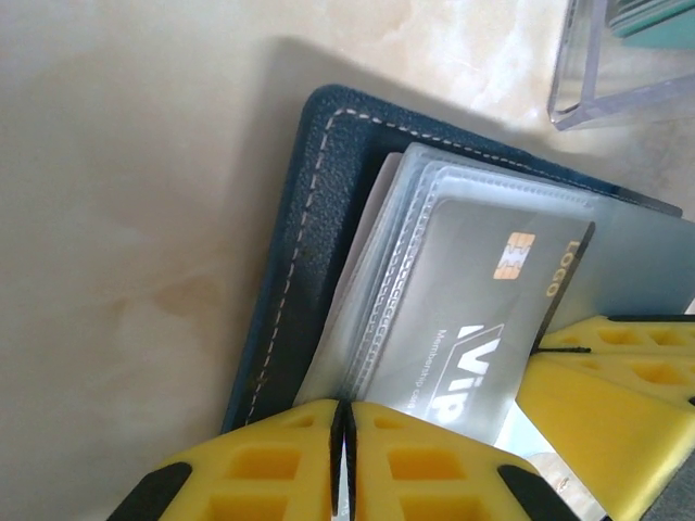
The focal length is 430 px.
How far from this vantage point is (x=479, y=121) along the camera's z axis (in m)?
0.091

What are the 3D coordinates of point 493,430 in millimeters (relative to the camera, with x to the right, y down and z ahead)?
(44, 48, 123)

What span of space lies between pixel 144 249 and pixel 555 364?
10.0 cm

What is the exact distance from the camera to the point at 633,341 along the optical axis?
0.388ft

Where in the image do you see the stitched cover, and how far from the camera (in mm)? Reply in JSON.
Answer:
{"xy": [310, 218], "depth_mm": 68}

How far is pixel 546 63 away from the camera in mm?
96

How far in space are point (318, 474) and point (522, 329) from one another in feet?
0.227

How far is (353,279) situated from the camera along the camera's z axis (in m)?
0.075

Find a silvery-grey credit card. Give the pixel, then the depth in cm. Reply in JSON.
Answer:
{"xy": [467, 293], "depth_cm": 9.0}

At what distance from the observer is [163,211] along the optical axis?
2.46 inches

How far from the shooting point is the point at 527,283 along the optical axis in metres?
0.100

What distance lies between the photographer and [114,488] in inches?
2.96

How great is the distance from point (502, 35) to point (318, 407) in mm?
83

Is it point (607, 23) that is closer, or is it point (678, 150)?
point (607, 23)

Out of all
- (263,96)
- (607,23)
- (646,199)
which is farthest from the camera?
(646,199)

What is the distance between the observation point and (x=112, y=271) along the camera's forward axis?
6.2 centimetres

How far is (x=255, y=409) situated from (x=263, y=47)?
62 mm

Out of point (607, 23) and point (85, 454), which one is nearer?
point (85, 454)

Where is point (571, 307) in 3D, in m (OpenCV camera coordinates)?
(0.065, 0.012, 0.119)
